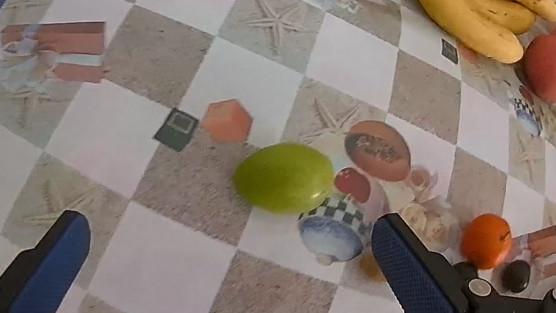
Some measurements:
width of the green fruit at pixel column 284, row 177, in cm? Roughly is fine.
4 centimetres.

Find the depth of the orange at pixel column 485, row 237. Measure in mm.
167 millimetres.

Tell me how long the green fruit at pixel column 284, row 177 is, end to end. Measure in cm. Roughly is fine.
5 centimetres.

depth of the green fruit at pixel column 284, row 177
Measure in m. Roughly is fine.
0.17 metres.

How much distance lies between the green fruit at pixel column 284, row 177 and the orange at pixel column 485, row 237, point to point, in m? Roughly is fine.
0.15 metres.

